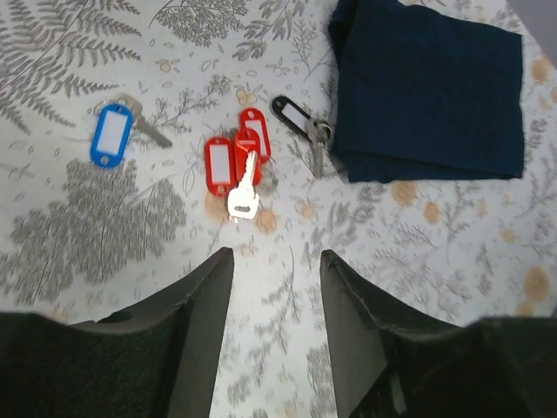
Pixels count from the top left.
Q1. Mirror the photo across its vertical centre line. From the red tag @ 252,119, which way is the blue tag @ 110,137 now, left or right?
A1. right

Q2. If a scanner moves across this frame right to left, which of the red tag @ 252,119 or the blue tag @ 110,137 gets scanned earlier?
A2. the red tag

